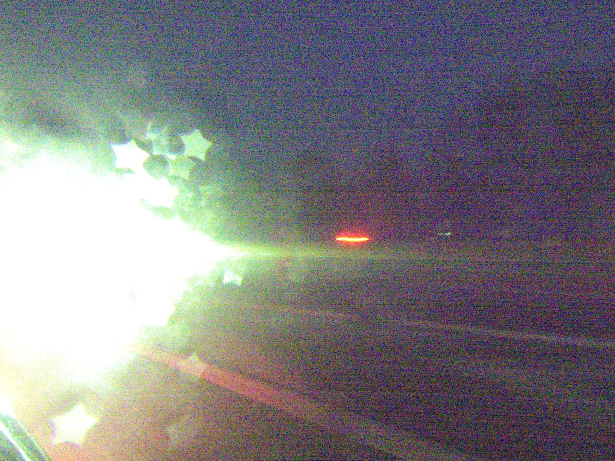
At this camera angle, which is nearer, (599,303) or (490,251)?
(599,303)

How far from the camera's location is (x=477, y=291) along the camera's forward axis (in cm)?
858

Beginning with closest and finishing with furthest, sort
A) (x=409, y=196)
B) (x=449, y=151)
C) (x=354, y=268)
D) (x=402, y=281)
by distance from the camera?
(x=402, y=281) → (x=354, y=268) → (x=449, y=151) → (x=409, y=196)

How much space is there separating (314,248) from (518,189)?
3055 centimetres

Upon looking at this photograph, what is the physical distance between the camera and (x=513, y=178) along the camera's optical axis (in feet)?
139

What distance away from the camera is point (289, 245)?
22.1m

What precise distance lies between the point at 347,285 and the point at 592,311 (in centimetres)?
514

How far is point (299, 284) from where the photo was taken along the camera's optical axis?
1032cm

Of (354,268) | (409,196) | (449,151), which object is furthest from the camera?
(409,196)

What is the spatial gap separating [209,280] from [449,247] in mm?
11000

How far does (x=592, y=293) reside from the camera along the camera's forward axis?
7.74 metres

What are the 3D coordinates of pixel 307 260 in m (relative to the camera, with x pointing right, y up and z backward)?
(-0.01, -1.36, -17.88)

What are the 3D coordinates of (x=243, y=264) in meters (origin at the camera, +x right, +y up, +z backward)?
(-2.83, -1.46, -16.96)

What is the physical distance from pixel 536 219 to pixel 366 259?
4074 cm

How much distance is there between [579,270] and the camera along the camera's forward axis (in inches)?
443

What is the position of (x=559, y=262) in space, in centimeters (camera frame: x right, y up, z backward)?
(992, -122, -1503)

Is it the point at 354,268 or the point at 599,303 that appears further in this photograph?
the point at 354,268

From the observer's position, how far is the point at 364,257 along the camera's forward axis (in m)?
18.8

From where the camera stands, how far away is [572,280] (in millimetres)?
9493

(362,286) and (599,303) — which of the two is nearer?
(599,303)

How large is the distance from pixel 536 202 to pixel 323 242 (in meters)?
39.4

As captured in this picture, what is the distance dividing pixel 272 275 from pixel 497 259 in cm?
944

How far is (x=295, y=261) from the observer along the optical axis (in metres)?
17.6
